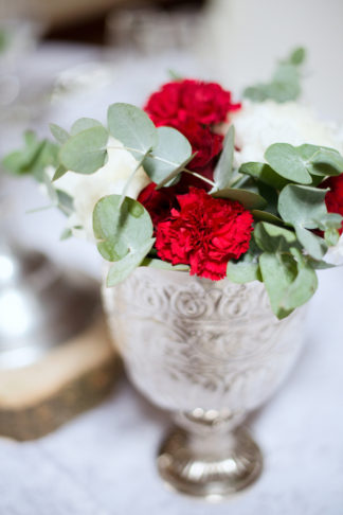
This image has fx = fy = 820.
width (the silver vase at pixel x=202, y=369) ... 11 centimeters
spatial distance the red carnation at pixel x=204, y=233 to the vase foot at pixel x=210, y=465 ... 23 centimeters
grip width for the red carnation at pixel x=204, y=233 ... 5 centimeters
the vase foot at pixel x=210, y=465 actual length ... 8 centimeters
